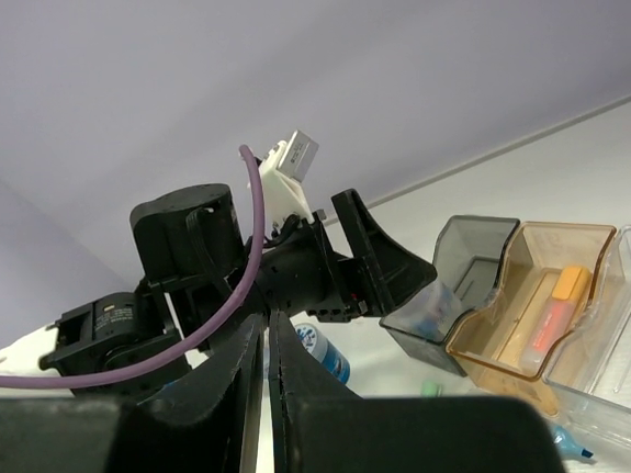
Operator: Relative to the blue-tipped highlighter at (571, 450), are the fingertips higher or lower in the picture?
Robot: higher
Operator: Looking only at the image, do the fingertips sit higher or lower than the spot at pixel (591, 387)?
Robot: higher
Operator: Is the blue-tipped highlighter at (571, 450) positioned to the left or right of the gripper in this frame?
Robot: right
